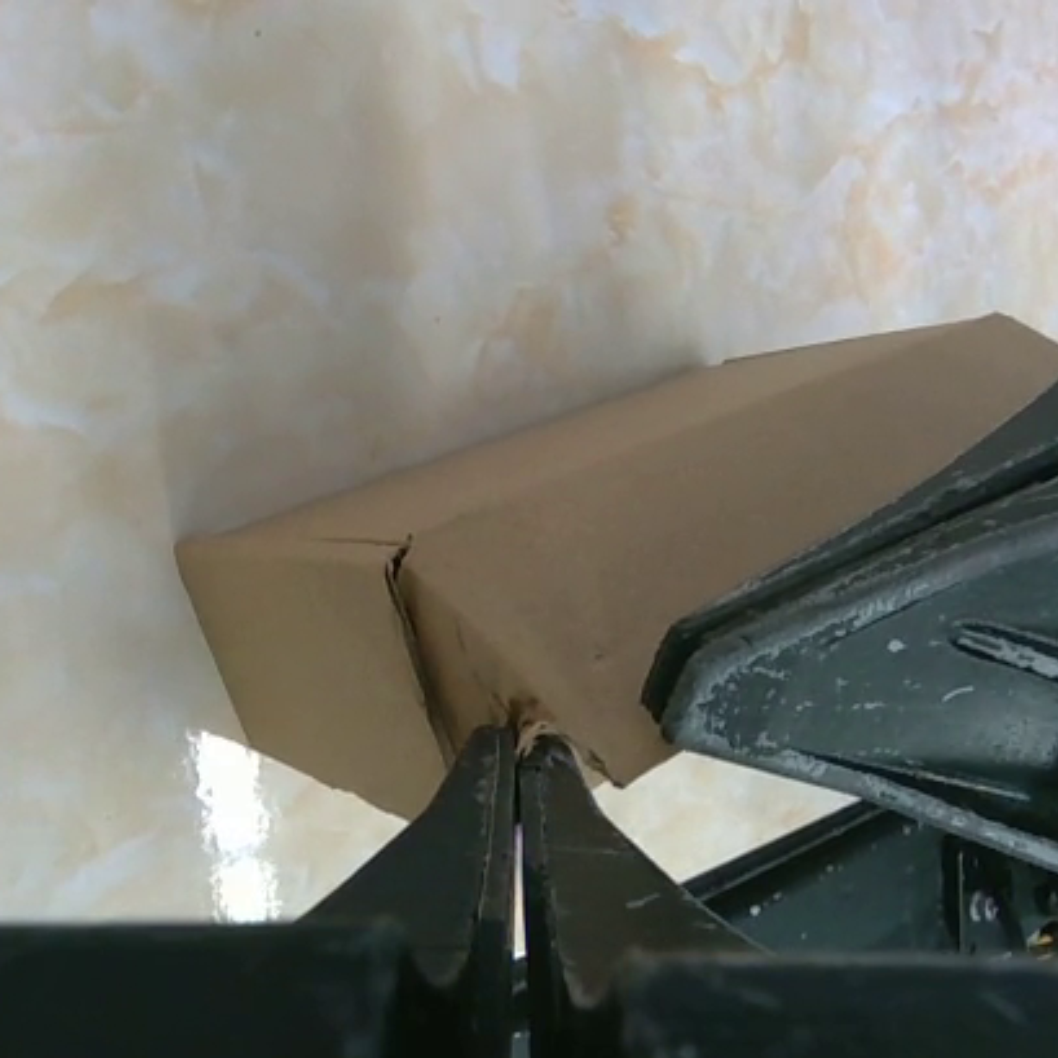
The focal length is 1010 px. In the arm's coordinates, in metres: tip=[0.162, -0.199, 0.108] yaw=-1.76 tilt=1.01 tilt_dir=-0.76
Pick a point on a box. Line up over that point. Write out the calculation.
Box: pixel (508, 580)
Spot straight below the gripper: (391, 721)
Offset right in the image ≈ 0.000 m
Offset up in the image ≈ 0.025 m
Image right, in the arm's axes = (cos(yaw), sin(yaw)) = (cos(-1.76), sin(-1.76)) = (-0.188, -0.982)
Image up, in the arm's axes = (-sin(yaw), cos(yaw)) = (0.982, -0.188)
Move = offset right · image right + offset up · image up = 0.000 · (-0.188, -0.982) + 0.025 · (0.982, -0.188) = (0.025, -0.005) m
New position = tip + move = (0.162, -0.199) + (0.025, -0.005) = (0.187, -0.204) m
Length of the move = √(0.025² + (-0.005)²) = 0.025 m
Lined up to begin with (within 0.02 m)? 0.025 ≥ 0.02, so no
